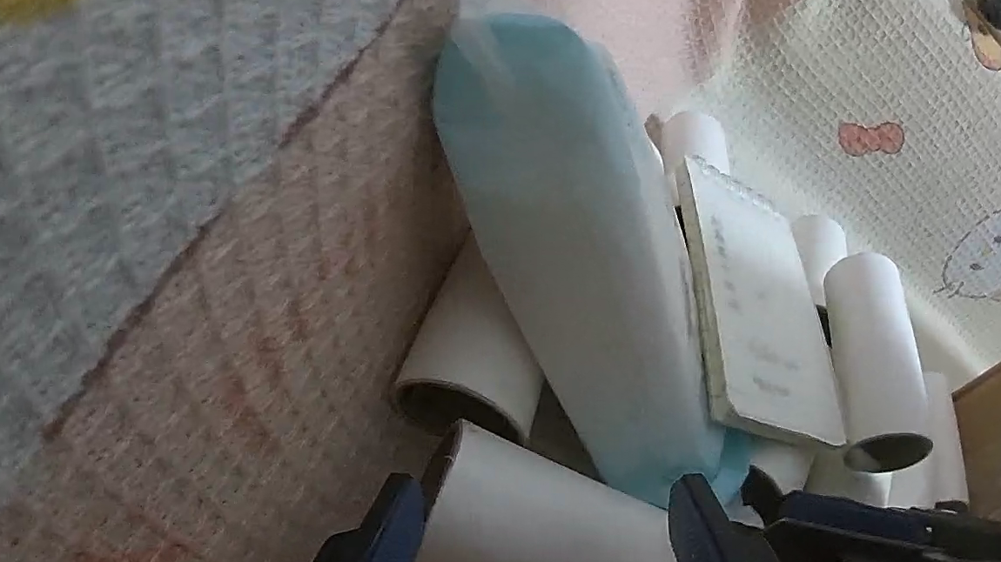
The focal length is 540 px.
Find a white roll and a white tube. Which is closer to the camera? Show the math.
White roll: pixel (523, 532), depth ≈ 12.5 cm
White tube: pixel (470, 364), depth ≈ 15.0 cm
Compare the depths: 12.5 < 15.0
Closer: white roll
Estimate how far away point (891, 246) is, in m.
0.432
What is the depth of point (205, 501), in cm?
8.3
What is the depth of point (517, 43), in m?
0.103
